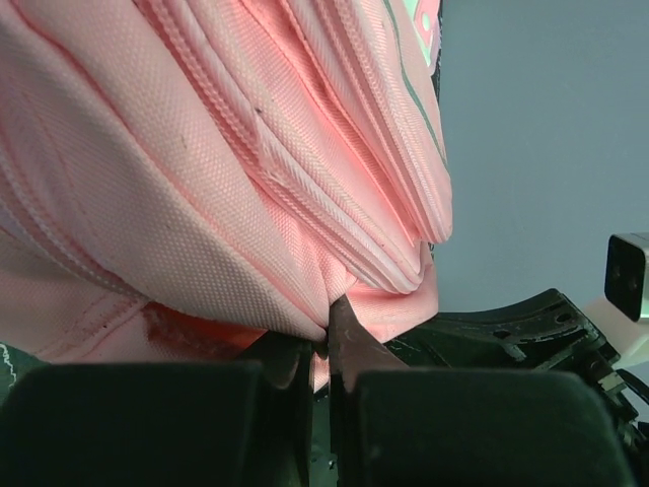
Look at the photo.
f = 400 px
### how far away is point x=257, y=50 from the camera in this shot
I'd estimate 9.7 cm.

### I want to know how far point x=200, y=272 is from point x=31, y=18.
That's roughly 5.6 cm.

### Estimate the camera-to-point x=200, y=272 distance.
It's 8.7 cm away.

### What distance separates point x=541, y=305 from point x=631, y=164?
Somewhere around 57.4 cm.

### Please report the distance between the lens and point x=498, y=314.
25.4 cm, roughly.

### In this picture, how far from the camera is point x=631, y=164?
64.8 cm from the camera.

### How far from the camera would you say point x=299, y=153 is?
10.3 cm.

